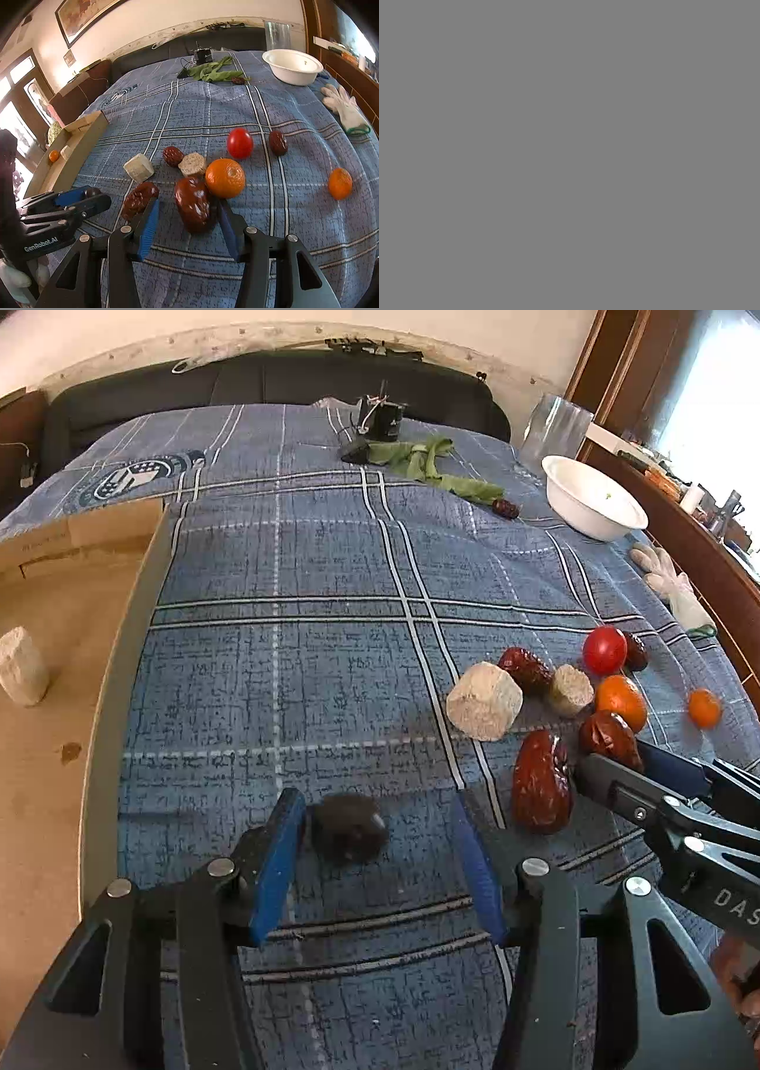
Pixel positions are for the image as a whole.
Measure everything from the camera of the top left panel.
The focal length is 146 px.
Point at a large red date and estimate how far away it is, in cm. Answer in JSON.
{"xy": [193, 205], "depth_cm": 10.8}
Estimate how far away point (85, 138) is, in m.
0.220
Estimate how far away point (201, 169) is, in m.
0.136
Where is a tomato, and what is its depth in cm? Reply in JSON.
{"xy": [239, 143], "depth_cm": 13.3}
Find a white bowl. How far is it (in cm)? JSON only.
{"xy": [292, 66], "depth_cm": 23.0}
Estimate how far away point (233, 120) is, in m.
0.186
